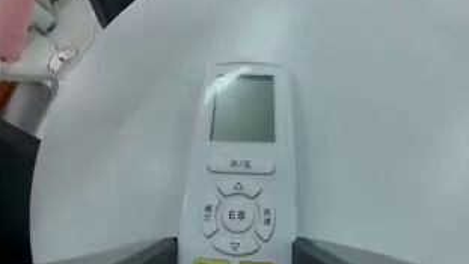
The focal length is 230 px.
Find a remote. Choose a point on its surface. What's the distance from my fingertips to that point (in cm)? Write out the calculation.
Where the fingertips would meet: pixel (224, 237), depth ~ 10.7 cm
Remote: pixel (237, 224), depth ~ 9.4 cm
Forward = object depth - fingertip depth = 9.4 - 10.7 = -1.3 cm
Right of the fingertips ~ 0.7 cm
Down from the fingertips ~ -1.3 cm
Total distance = sqrt(forward**2 + right**2 + down**2) = sqrt((-1.3)**2 + 0.7**2 + (-1.3)**2) = 2.0 cm
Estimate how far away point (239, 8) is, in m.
0.185
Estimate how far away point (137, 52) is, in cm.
18.7
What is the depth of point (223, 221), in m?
0.094
